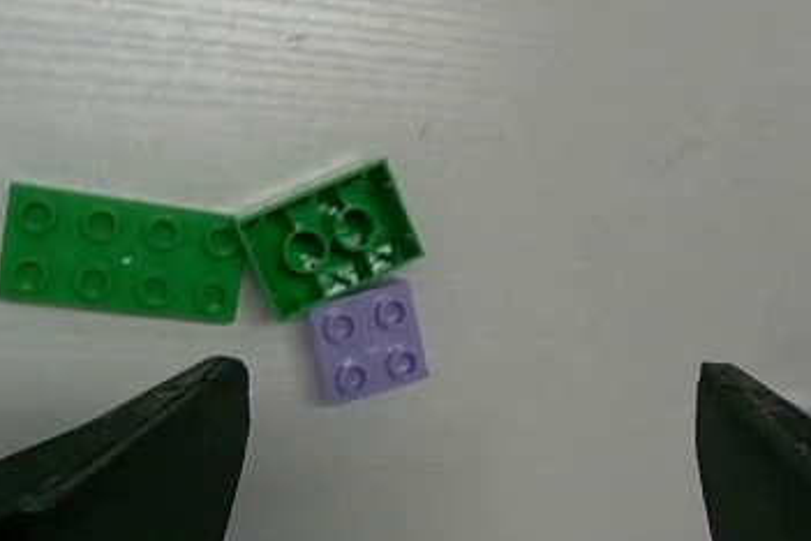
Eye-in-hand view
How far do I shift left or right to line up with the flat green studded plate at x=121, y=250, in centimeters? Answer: Close to 10.1 centimeters to the left.
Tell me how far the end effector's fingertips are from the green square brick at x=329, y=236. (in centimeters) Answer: 13.0 centimeters from the fingertips.
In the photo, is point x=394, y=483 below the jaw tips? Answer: Yes.
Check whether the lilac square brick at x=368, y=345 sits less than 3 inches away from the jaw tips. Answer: No
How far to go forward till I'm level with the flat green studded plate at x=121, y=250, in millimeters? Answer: About 83 millimeters along the axis.
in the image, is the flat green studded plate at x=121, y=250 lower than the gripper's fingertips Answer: No.
